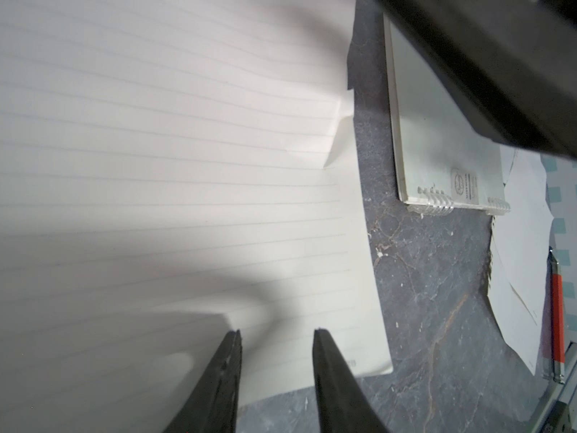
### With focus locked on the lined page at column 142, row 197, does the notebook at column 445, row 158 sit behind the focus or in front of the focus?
behind the focus

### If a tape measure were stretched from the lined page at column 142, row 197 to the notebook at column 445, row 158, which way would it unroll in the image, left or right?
right

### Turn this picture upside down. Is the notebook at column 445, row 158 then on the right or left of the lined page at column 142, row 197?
left

